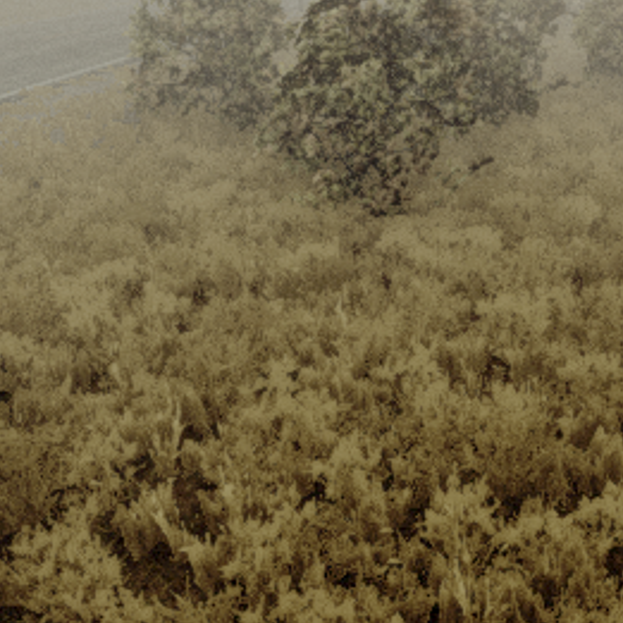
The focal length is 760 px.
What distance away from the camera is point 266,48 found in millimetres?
12648

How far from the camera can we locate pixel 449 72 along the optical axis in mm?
9898

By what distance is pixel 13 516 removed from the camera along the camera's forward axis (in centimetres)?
534

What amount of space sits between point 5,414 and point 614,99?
42.8ft

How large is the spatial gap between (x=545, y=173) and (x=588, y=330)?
494 cm

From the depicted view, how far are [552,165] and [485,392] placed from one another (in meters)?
5.51

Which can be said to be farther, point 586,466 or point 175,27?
point 175,27

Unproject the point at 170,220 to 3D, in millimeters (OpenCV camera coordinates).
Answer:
(-1656, -1155, 9716)

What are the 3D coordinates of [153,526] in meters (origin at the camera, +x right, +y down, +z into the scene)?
(-0.91, 1.28, 5.19)

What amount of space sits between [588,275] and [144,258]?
4559mm

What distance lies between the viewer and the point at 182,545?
5.05 metres

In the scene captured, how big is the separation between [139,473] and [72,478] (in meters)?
0.66

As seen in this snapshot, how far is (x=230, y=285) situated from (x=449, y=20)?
13.8 feet

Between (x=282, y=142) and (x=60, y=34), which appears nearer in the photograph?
(x=282, y=142)

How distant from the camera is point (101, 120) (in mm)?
14580

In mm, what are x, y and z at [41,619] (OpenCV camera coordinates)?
(-1342, 1554, 4582)

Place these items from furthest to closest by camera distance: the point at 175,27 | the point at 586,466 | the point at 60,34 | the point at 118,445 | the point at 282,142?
the point at 60,34
the point at 175,27
the point at 282,142
the point at 118,445
the point at 586,466

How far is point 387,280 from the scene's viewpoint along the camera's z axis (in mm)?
8452

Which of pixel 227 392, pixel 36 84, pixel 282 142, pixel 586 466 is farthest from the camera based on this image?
pixel 36 84

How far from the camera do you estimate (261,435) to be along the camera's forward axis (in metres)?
5.80

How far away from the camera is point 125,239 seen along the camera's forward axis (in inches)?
338

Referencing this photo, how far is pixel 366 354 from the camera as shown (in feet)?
22.1

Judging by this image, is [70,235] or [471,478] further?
[70,235]
